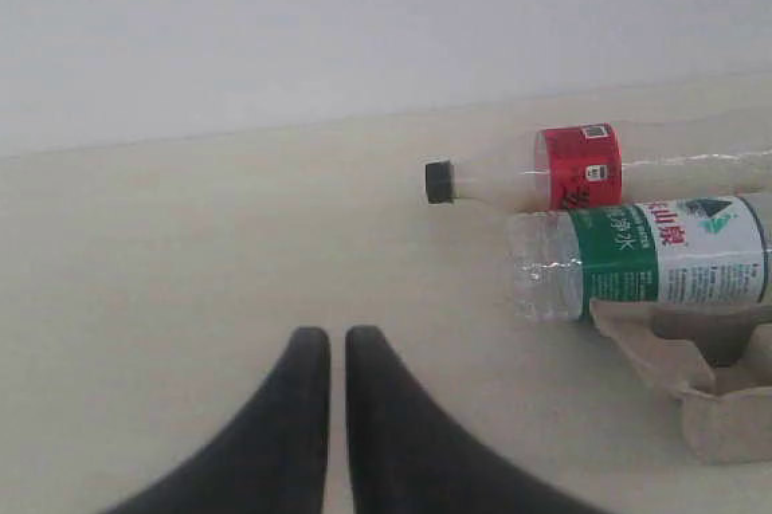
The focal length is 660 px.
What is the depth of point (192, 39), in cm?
65.1
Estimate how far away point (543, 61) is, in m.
0.648
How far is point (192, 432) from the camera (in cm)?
35.2
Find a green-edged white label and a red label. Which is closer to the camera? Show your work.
Green-edged white label: at (684, 251), depth ≈ 34.0 cm
Red label: at (586, 167), depth ≈ 44.4 cm
Depths: 34.0 < 44.4
Closer: green-edged white label
